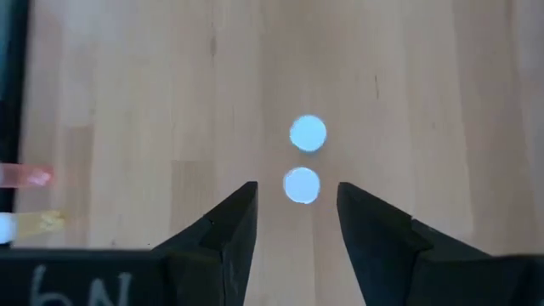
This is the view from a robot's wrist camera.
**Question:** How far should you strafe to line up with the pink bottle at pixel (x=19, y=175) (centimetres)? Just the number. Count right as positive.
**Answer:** -28.4

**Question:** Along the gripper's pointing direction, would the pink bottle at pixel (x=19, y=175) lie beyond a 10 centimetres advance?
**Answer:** Yes

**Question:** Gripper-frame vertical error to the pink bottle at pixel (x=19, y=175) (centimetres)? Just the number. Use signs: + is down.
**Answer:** 7.3

